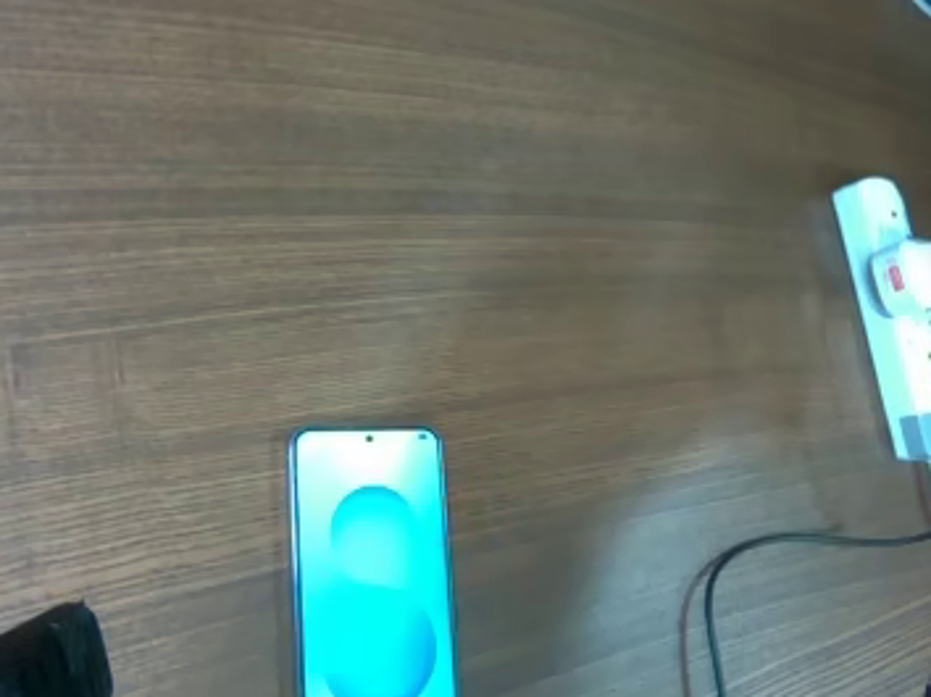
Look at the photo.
**In which direction and by how much should the end effector translate sideways to align with the phone at (x=369, y=514), in m? Return JSON. Use signs: + is right.**
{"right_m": -0.07}

**How far past the fingertips, in the pointing direction, is the phone at (x=369, y=514), in m? Return JSON.**
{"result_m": 0.23}

